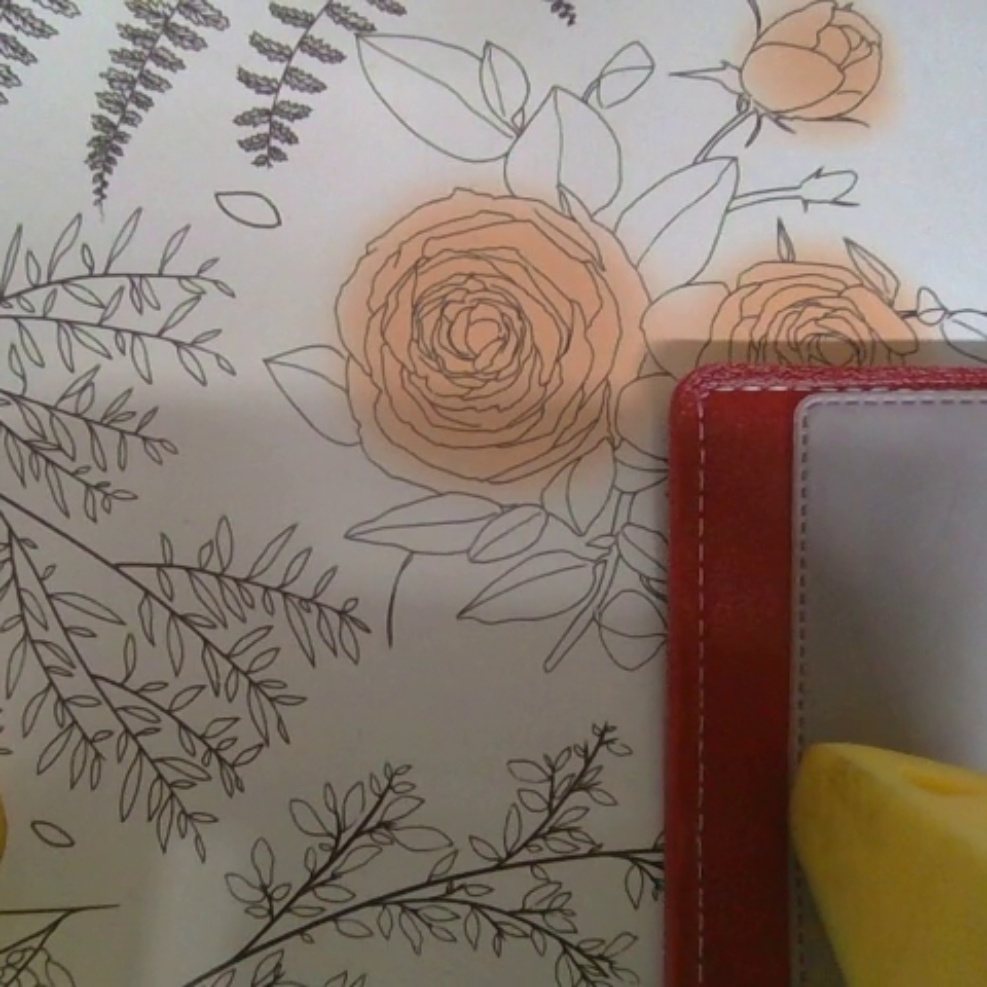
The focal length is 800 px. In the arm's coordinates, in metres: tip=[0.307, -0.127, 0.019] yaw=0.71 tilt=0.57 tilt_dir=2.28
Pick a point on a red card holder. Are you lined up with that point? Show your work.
Red card holder: at (733, 412)
Spot straight below the gripper: (396, 775)
Gap right in the image ≈ 0.041 m
Gap up in the image ≈ 0.044 m
Image right, in the arm's axes = (cos(yaw), sin(yaw)) = (cos(0.71), sin(0.71)) = (0.758, 0.652)
Image up, in the arm's axes = (-sin(yaw), cos(yaw)) = (-0.652, 0.758)
Move = gap right · image right + gap up · image up = 0.041 · (0.758, 0.652) + 0.044 · (-0.652, 0.758) = (0.002, 0.060) m
Target = tip + move = (0.307, -0.127) + (0.002, 0.060) = (0.309, -0.067) m
Distance to move = √(0.002² + 0.060²) = 0.060 m
Lined up (within 0.02 m)? 0.060 ≥ 0.02, so no
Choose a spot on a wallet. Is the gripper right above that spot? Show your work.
Wallet: at (852, 504)
Spot straight below the gripper: (396, 775)
Gap right in the image ≈ 0.054 m
Gap up in the image ≈ 0.032 m
Image right, in the arm's axes = (cos(yaw), sin(yaw)) = (cos(0.71), sin(0.71)) = (0.758, 0.652)
Image up, in the arm's axes = (-sin(yaw), cos(yaw)) = (-0.652, 0.758)
Move = gap right · image right + gap up · image up = 0.054 · (0.758, 0.652) + 0.032 · (-0.652, 0.758) = (0.020, 0.059) m
Target = tip + move = (0.307, -0.127) + (0.020, 0.059) = (0.327, -0.068) m
Distance to move = √(0.020² + 0.059²) = 0.062 m
Lined up (within 0.02 m)? 0.062 ≥ 0.02, so no
